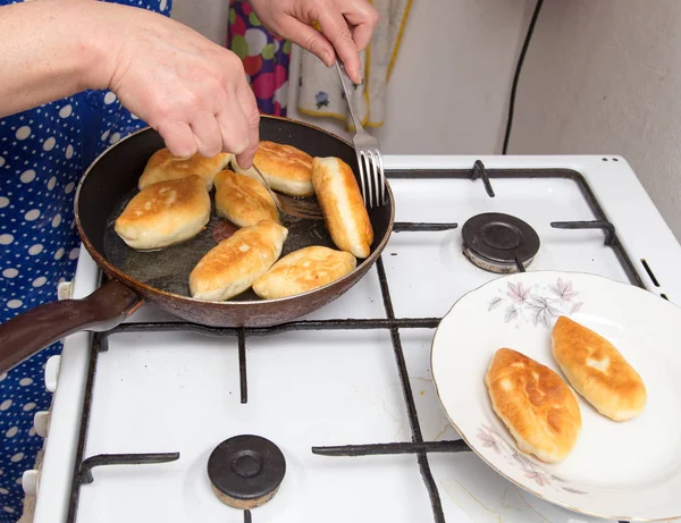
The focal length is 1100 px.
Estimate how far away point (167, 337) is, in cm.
96.1
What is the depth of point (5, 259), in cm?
110.8
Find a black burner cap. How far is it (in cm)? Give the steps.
Pixel: (246, 471)
Opposite edges: (209, 478), (285, 462)
Apparent size = sqrt((285 - 209)^2 + (478 - 462)^2) = 78 px
Physical size ≈ 5.9 cm
Depth = focal length * physical size / apparent size = 1100 * 5.9 / 78 = 83.2 cm
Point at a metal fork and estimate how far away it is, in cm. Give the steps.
Pixel: (364, 150)
Opposite edges: (336, 56), (379, 204)
Apparent size = sqrt((379 - 336)^2 + (204 - 56)^2) = 154 px
Physical size ≈ 15.0 cm
Depth = focal length * physical size / apparent size = 1100 * 15.0 / 154 = 107.1 cm
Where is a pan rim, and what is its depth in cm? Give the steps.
Pixel: (224, 303)
Opposite edges: (81, 239), (389, 237)
Apparent size = sqrt((389 - 81)^2 + (239 - 237)^2) = 308 px
Physical size ≈ 25.4 cm
Depth = focal length * physical size / apparent size = 1100 * 25.4 / 308 = 90.7 cm
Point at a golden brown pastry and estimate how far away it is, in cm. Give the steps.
Pixel: (534, 405)
Opposite edges: (496, 352), (568, 454)
Apparent size = sqrt((568 - 496)^2 + (454 - 352)^2) = 125 px
Physical size ≈ 9.6 cm
Depth = focal length * physical size / apparent size = 1100 * 9.6 / 125 = 84.5 cm
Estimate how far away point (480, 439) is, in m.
0.82
